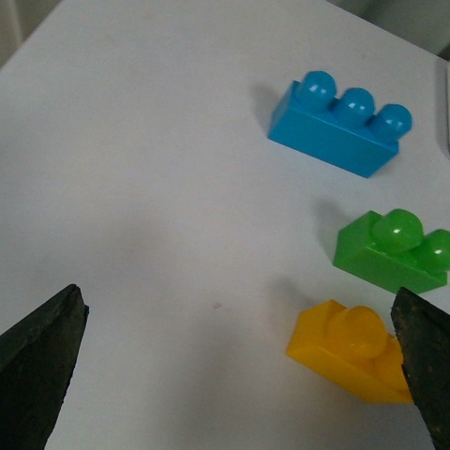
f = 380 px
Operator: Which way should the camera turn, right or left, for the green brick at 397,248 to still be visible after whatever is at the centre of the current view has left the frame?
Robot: Right
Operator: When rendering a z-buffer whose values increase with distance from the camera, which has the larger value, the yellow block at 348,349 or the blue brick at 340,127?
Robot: The blue brick
